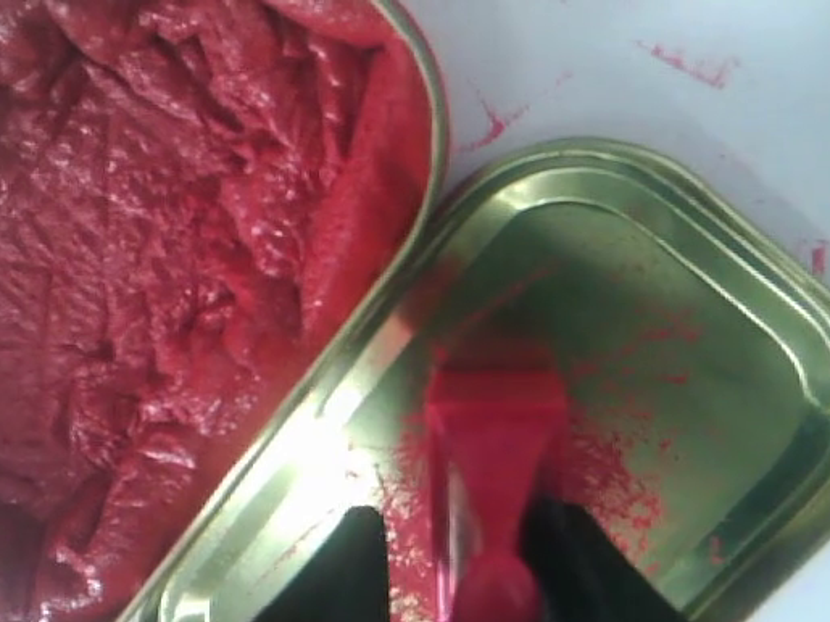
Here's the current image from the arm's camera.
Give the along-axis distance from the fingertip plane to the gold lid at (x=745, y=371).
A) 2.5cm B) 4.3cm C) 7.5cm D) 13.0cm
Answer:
A
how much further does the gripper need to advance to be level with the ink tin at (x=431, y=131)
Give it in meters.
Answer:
0.016m
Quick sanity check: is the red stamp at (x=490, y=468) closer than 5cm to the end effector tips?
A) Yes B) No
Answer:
A
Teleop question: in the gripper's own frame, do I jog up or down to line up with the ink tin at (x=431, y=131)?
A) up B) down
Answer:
A
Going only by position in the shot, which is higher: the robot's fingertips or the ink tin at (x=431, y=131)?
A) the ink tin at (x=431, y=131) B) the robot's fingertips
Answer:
A
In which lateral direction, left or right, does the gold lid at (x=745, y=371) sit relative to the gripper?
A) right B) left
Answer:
A
